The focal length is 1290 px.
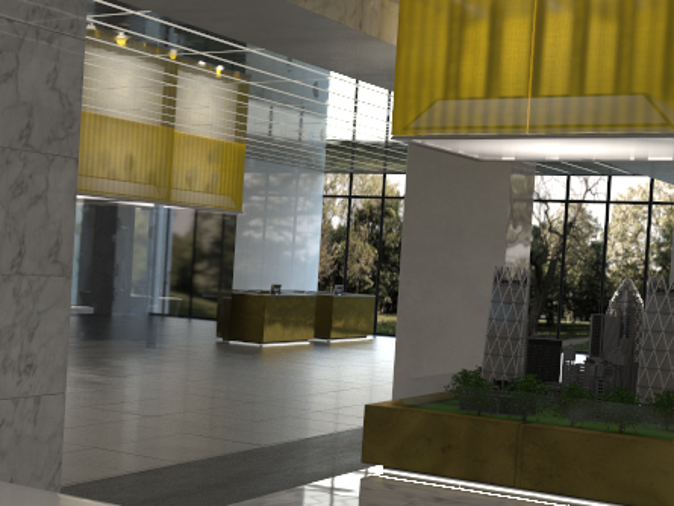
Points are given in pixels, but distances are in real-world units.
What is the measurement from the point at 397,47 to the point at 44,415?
793 cm

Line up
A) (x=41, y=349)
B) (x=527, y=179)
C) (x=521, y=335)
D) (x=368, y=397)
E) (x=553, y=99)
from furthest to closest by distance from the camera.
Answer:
(x=368, y=397), (x=527, y=179), (x=521, y=335), (x=553, y=99), (x=41, y=349)

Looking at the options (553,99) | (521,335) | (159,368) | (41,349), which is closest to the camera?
(41,349)

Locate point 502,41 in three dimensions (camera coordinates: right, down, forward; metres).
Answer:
(1.77, -2.43, 16.48)

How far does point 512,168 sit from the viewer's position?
74.0 feet

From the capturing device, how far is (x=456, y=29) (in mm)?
16666

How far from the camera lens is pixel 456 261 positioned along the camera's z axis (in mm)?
22741

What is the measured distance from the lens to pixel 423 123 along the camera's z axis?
1678cm

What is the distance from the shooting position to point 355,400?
25990mm

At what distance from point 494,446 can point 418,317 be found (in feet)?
20.8

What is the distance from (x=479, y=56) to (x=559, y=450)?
15.1 ft

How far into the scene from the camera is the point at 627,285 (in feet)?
67.4

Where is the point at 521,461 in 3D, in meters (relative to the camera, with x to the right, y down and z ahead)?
(2.00, 2.42, 16.61)

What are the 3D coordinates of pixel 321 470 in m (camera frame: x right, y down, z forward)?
(-0.20, 2.71, 16.99)

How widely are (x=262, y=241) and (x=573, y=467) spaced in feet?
100

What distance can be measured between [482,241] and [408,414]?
6.07 m

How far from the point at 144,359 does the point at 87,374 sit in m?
4.94

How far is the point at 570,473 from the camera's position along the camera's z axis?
16423mm

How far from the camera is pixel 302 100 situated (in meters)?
28.3

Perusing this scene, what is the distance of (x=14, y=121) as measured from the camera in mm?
10050

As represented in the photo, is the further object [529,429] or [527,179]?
[527,179]

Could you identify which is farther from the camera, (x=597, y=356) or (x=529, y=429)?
(x=597, y=356)

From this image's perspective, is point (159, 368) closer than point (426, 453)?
No
